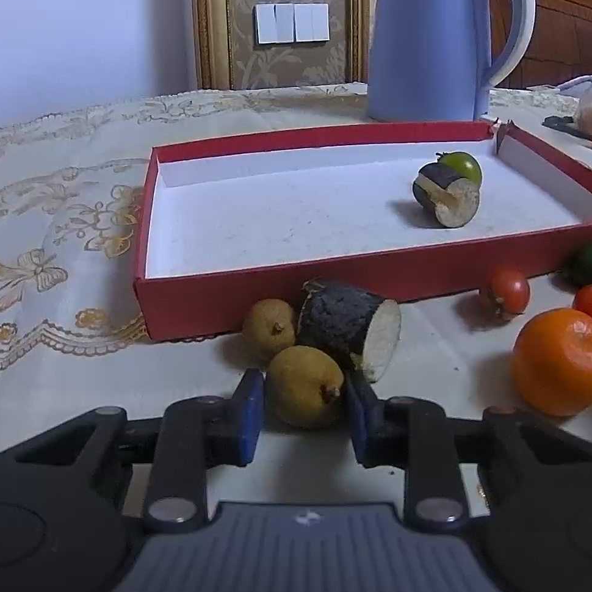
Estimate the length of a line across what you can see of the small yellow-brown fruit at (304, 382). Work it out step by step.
Actual size ≈ 2.8 cm
Endpoints: (297, 428), (310, 346)
Size in pixels = sqrt((310 - 297)^2 + (428 - 346)^2) = 83 px
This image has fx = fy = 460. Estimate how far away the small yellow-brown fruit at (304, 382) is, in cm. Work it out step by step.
Depth = focal length * actual size / size in pixels = 460 * 2.8 / 83 = 15.5 cm
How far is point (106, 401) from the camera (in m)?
0.166
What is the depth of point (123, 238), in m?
0.278
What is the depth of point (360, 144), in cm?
36.7
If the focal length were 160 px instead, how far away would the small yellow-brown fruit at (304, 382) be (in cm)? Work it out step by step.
Depth = focal length * actual size / size in pixels = 160 * 2.8 / 83 = 5.4 cm
